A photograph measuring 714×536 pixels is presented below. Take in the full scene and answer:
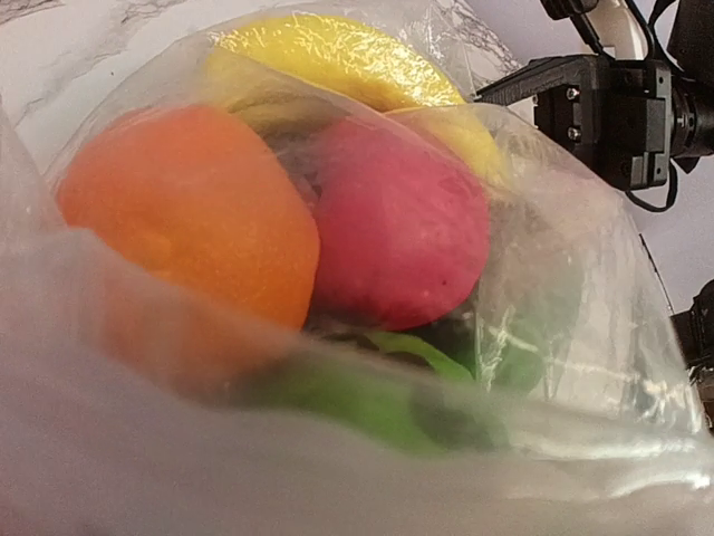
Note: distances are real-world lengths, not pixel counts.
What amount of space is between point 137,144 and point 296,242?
0.143ft

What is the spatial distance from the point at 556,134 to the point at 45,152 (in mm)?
239

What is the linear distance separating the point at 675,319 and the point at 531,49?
0.401m

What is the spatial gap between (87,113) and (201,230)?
113 mm

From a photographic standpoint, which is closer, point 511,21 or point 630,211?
point 511,21

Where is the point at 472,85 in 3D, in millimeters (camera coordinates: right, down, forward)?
(100, -175, 309)

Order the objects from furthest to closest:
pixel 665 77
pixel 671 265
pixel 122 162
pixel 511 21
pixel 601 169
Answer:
pixel 671 265, pixel 511 21, pixel 601 169, pixel 665 77, pixel 122 162

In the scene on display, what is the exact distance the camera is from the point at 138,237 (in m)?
0.066

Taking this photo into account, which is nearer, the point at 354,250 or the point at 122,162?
the point at 122,162

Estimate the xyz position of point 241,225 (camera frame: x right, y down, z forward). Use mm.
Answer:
(-26, -10, 75)

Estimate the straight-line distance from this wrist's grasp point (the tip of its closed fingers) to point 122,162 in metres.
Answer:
0.097

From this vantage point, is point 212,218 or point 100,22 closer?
point 212,218

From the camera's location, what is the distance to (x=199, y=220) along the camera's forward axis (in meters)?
0.070

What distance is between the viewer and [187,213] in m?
0.070

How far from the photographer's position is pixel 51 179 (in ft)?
0.335

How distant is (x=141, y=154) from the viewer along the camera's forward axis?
0.226 feet

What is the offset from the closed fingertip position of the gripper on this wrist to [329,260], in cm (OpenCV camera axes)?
(-1.0, -5.7, 0.2)

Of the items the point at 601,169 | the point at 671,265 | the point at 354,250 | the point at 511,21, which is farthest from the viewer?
the point at 671,265

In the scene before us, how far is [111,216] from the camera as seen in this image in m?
0.065

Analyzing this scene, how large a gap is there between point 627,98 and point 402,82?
11.6cm

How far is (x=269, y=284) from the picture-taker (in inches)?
3.15

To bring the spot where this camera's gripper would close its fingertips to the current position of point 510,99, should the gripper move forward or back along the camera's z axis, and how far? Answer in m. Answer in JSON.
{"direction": "forward", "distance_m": 0.072}

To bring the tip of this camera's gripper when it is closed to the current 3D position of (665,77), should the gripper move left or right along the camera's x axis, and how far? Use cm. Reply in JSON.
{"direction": "right", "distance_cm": 14.3}

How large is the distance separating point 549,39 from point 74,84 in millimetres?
542

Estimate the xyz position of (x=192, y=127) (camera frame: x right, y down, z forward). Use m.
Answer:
(-0.040, -0.034, 0.076)

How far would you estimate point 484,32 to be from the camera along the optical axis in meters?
0.401

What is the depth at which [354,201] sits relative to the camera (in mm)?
97
